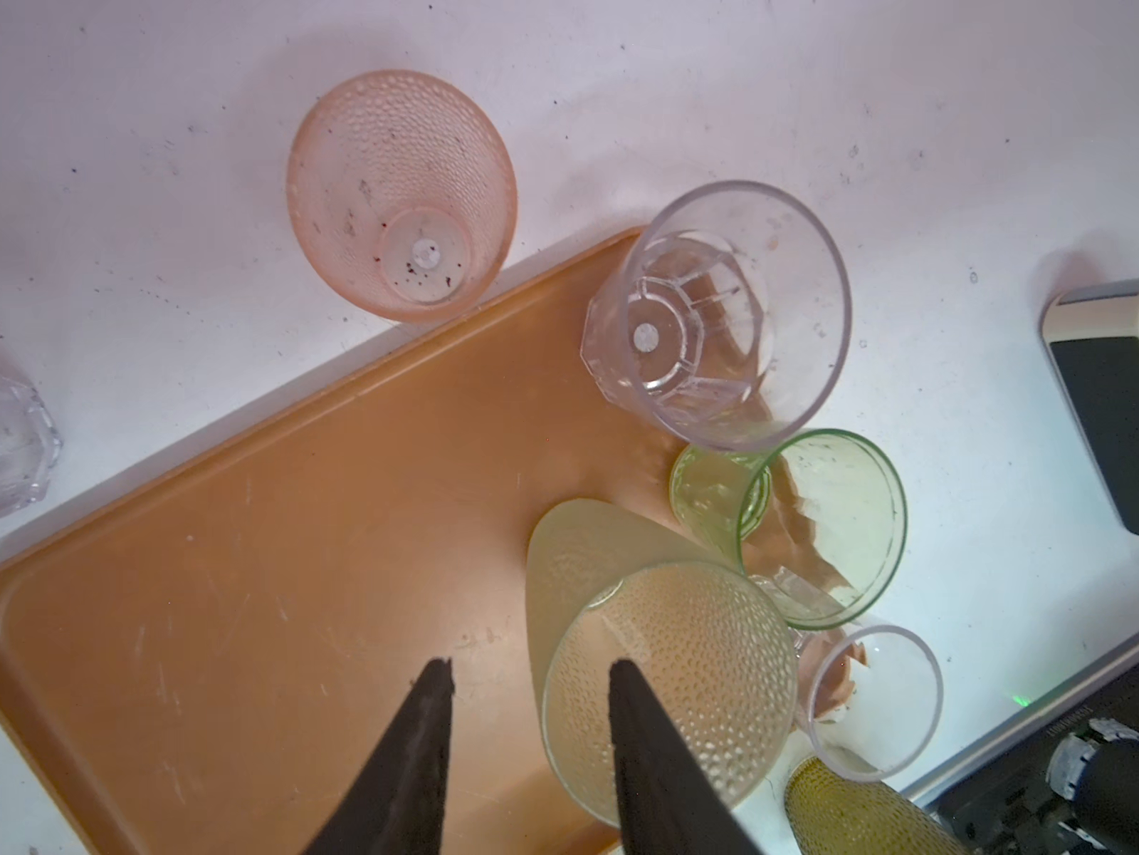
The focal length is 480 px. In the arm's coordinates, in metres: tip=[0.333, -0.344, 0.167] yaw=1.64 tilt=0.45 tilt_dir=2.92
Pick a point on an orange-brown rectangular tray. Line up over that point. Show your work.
Orange-brown rectangular tray: pixel (196, 651)
Going straight down, the gripper lands at: (483, 516)
Offset right in the image ≈ -0.137 m
Offset up in the image ≈ -0.058 m
Image right, in the arm's axes = (cos(yaw), sin(yaw)) = (cos(1.64), sin(1.64)) = (-0.069, 0.998)
Image up, in the arm's axes = (-sin(yaw), cos(yaw)) = (-0.998, -0.069)
Move = offset right · image right + offset up · image up = -0.137 · (-0.069, 0.998) + (-0.058) · (-0.998, -0.069) = (0.067, -0.133) m
Goal = tip + move = (0.333, -0.344) + (0.067, -0.133) = (0.400, -0.477) m
Distance to move = √(0.067² + (-0.133)²) = 0.149 m
Lined up before the move (within 0.02 m)? 0.149 ≥ 0.02, so no
